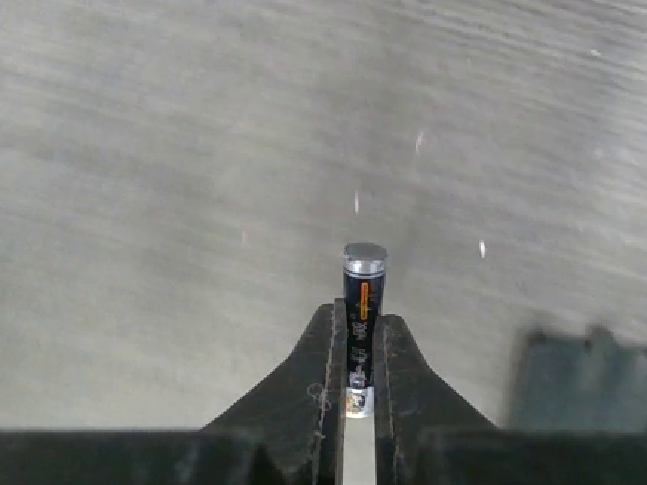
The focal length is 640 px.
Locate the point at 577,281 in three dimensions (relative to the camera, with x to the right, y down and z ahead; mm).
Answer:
(66, 10, 162)

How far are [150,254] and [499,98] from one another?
0.341 feet

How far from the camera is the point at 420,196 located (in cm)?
16.3

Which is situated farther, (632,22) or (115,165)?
(115,165)

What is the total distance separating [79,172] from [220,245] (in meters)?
0.043

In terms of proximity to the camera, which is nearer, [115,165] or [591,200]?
[591,200]

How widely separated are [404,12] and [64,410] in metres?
0.160

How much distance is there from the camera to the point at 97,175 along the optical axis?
181 mm

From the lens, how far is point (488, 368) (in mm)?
176

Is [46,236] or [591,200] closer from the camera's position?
[591,200]

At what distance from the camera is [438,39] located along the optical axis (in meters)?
0.150

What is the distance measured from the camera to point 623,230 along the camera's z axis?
0.155m

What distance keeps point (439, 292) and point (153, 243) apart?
0.266 feet

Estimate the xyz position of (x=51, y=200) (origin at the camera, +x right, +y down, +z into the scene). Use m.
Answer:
(-0.076, -0.012, 0.186)

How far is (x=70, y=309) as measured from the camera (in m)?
0.198

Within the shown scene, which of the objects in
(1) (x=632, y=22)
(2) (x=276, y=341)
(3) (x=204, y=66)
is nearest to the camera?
(1) (x=632, y=22)

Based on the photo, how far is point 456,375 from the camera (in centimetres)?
17.8

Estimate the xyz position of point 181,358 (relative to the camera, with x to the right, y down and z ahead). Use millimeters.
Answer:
(-42, 35, 195)

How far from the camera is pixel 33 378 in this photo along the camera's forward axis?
210 mm

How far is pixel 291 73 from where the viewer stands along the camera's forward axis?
6.30 inches

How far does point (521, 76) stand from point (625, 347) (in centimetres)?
7.7

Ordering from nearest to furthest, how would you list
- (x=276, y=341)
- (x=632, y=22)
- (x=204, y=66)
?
1. (x=632, y=22)
2. (x=204, y=66)
3. (x=276, y=341)
